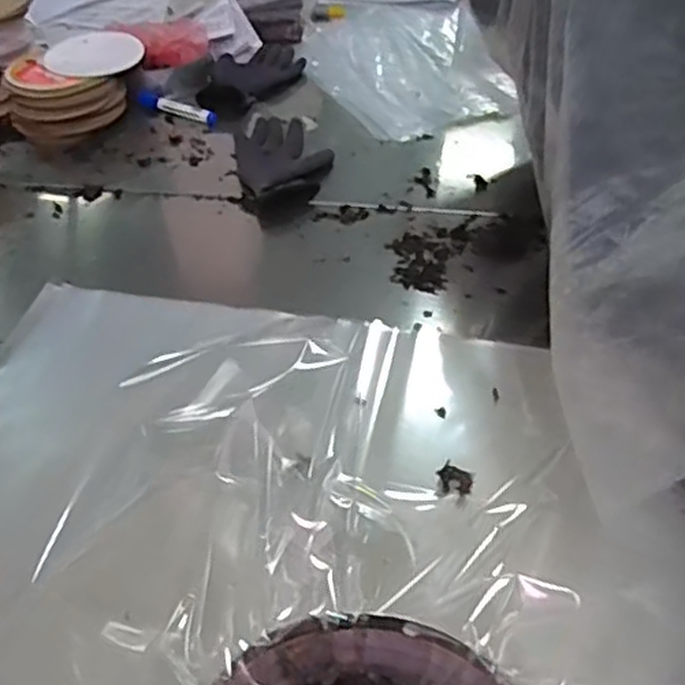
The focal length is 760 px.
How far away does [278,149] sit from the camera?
0.952 meters

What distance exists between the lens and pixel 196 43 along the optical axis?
1089 mm

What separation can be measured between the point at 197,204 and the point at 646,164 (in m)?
0.533

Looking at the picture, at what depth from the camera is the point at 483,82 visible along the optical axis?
111.3 cm

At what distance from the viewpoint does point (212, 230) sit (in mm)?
862

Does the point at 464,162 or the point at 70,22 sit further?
the point at 70,22

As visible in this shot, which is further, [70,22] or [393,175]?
[70,22]

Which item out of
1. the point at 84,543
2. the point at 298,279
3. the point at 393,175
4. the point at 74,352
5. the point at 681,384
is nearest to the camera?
the point at 681,384

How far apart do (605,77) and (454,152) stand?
433mm

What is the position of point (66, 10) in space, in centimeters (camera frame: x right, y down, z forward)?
(-49.1, -59.1, 130.3)

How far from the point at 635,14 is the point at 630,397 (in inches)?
10.92

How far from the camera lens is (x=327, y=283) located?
793 millimetres

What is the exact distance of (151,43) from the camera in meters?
1.046

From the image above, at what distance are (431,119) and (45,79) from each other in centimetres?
52.2

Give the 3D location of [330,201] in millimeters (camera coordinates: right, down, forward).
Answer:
(-17, -165, 893)

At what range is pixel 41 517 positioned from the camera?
54.2cm

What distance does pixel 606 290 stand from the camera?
1.564ft

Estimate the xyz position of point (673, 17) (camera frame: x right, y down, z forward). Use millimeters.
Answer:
(219, -218, 530)

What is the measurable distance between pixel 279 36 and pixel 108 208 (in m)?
0.503

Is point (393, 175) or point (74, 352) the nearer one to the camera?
point (74, 352)

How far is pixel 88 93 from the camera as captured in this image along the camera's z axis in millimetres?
999

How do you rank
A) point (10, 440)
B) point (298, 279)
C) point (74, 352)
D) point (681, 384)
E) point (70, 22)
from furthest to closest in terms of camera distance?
point (70, 22)
point (298, 279)
point (74, 352)
point (10, 440)
point (681, 384)

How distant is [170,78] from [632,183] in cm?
77.7
